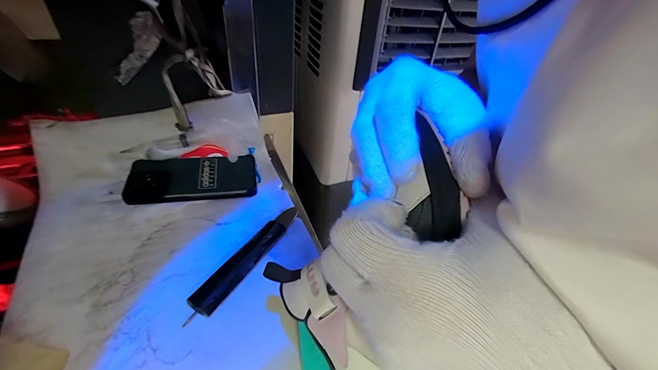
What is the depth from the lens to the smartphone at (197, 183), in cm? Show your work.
Opposite edges: (125, 183), (256, 176)
Actual size across the line of sight ≈ 18.3 cm
Apparent size = √((256 − 125)² + (183 − 176)²) = 131 px
Focal length ≈ 310 px
Depth = focal length × actual size / apparent size = 310 × 18.3 / 131 = 43.3 cm
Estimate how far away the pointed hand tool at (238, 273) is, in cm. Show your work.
Opposite edges: (181, 326), (296, 214)
Actual size across the line of sight ≈ 18.4 cm
Apparent size = √((296 − 181)² + (326 − 214)²) = 161 px
Depth = focal length × actual size / apparent size = 310 × 18.4 / 161 = 35.4 cm
